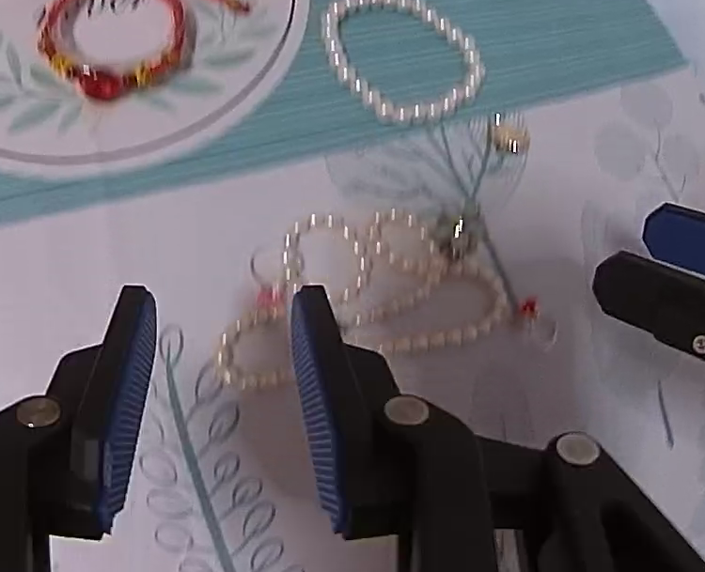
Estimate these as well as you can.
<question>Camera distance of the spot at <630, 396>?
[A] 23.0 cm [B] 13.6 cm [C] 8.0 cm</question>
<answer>A</answer>
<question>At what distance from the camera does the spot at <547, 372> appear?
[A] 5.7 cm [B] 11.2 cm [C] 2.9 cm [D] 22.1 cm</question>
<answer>D</answer>
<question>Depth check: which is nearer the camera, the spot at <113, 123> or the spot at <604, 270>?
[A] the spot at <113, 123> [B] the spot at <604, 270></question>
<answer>B</answer>
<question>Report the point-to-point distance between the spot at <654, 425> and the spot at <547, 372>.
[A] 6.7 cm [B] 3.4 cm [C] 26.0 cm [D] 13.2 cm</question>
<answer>A</answer>
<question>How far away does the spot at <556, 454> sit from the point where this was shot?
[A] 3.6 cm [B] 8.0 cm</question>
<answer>B</answer>
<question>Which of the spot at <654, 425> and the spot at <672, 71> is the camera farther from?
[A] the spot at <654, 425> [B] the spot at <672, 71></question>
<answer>B</answer>
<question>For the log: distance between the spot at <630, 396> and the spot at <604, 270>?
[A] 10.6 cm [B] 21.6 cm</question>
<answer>A</answer>
